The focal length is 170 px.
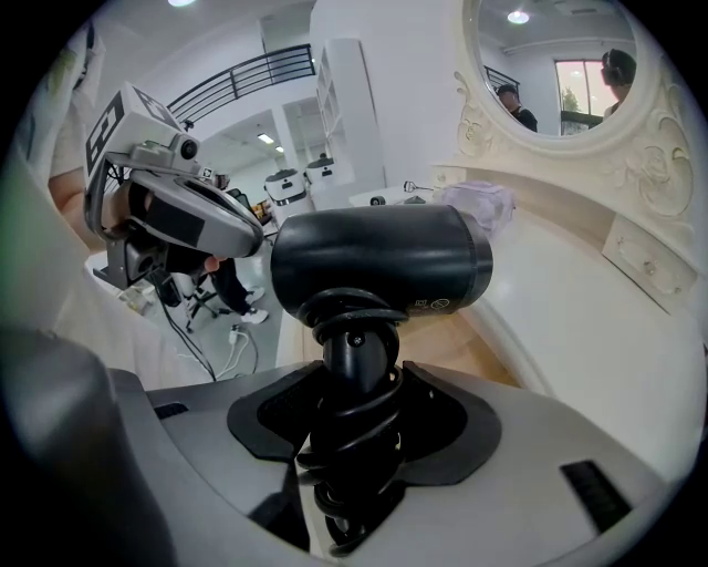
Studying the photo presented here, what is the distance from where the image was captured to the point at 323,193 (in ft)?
4.09

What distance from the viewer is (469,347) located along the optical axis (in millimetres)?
227

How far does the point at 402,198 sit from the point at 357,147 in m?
1.06

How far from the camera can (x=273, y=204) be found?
2245 millimetres

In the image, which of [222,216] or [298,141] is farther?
[298,141]

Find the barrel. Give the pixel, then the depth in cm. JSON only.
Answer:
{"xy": [375, 266], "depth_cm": 8.8}

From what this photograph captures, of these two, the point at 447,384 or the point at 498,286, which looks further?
the point at 498,286

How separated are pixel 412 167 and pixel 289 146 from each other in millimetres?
3051

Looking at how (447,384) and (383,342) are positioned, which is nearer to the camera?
(447,384)

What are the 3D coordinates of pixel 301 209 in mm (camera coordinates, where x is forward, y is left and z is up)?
(2391, 912, 1110)

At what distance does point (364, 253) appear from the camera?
0.287 ft

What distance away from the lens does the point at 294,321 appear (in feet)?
0.68

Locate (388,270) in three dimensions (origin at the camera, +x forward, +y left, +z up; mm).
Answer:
(88, -15, 6)

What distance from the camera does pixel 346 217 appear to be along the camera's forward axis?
0.09 metres

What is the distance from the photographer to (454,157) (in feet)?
1.63

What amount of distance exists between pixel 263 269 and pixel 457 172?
2.25m

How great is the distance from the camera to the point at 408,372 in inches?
3.58

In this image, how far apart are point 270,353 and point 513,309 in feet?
4.21
